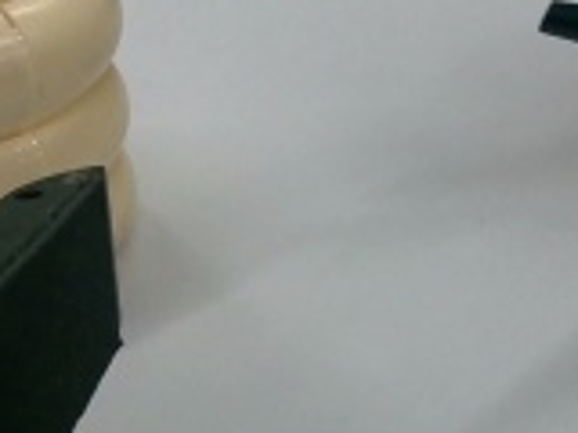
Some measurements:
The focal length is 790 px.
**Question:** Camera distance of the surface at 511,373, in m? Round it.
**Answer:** 0.24

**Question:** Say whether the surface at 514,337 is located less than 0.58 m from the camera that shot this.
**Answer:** Yes

